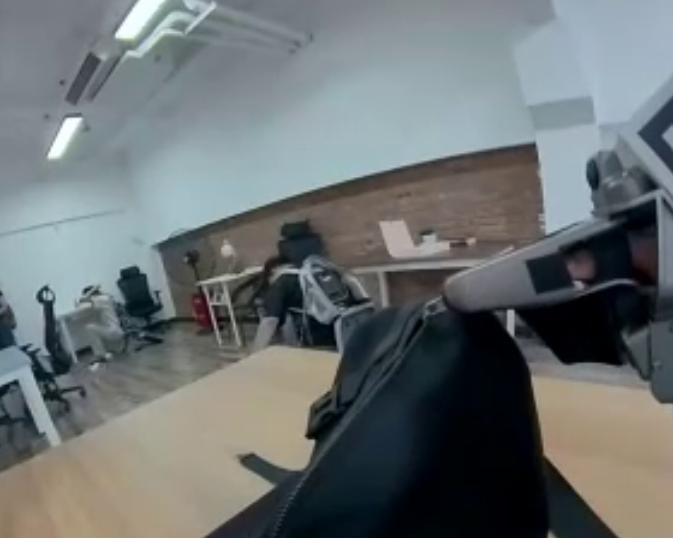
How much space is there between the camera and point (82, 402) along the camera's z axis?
8.538 ft

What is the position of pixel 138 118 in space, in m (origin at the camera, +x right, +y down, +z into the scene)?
(-2.510, -2.159, 4.464)

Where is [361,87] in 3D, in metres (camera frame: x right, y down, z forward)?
(0.246, -1.519, 3.105)

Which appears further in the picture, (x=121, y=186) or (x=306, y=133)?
(x=121, y=186)

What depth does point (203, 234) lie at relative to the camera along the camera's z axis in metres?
4.670

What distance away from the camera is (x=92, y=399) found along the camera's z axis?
260.4cm

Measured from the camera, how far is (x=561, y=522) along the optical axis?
0.766 feet

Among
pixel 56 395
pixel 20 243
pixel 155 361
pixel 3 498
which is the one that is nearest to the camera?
pixel 3 498

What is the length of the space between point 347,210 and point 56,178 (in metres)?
4.418

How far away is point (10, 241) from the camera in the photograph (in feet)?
13.071

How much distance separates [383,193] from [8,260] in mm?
4971

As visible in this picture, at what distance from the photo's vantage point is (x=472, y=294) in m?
0.216

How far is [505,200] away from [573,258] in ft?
9.317

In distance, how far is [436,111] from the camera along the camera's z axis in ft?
9.295

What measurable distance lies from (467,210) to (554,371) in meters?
1.342

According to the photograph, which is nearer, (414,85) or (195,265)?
(414,85)

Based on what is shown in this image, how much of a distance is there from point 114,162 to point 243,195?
2.892 meters

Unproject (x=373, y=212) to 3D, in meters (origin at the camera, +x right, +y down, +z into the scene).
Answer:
(0.330, -0.500, 3.356)

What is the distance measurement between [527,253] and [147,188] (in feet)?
19.046

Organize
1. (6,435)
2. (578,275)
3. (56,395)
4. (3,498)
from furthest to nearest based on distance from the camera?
(56,395), (6,435), (3,498), (578,275)

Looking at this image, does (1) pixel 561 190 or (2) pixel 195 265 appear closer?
(1) pixel 561 190

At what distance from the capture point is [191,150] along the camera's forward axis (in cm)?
439.5

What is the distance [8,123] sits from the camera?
351.8 cm
